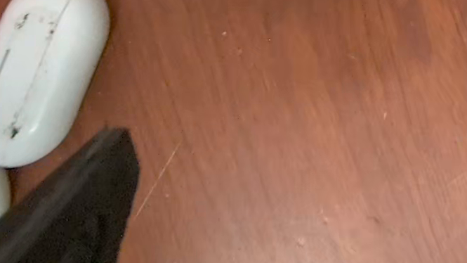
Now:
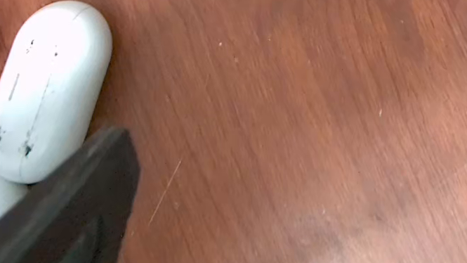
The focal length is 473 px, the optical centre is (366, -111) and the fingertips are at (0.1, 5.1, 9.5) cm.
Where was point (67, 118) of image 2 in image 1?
[58, 100]
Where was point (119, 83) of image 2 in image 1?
[113, 66]
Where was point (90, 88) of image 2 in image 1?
[84, 69]
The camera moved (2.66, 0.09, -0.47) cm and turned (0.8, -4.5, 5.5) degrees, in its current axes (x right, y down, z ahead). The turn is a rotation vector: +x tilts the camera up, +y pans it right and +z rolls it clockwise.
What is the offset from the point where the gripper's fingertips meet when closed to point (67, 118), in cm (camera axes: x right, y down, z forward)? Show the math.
Same point in image 1: (58, 100)
Lens distortion: small
Without the rotation = (58, 100) rotated by (-0.8, 4.5, -5.5) degrees = (127, 124)
Parallax in x = 127 - 67 = 60 px
Pixels from centre = 127 - 366 = -239 px
Depth = (focal length · move right - pixels from centre · move ahead) / parallax = (473 · 2.66 - (-239) · (-0.47)) / 60 = (1258.18 - 112.33) / 60 = 1145.85 / 60 = 19.1 cm
Right of the camera ≈ -12.0 cm
Down from the camera ≈ 8.7 cm
From the fingertips = (right, down, depth) - fingertips = (-12.0, 8.7, 19.1) - (0.1, 5.1, 9.5) = (-12.1, 3.6, 9.6) cm
Between the fingers? no
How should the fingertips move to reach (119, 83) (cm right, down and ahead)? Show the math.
Same point in image 1: (113, 66)
Lens distortion: small
Without the rotation = (113, 66) rotated by (-0.8, 4.5, -5.5) degrees = (175, 88)
Parallax in x = 175 - 119 = 56 px
Pixels from centre = 175 - 366 = -191 px
Depth = (focal length · move right - pixels from centre · move ahead) / parallax = (473 · 2.66 - (-191) · (-0.47)) / 56 = (1258.18 - 89.77) / 56 = 1168.41 / 56 = 20.9 cm
Right of the camera ≈ -10.9 cm
Down from the camera ≈ 8.0 cm
From the fingertips = (right, down, depth) - fingertips = (-10.9, 8.0, 20.9) - (0.1, 5.1, 9.5) = (-11.0, 2.9, 11.4) cm
Between the fingers? no
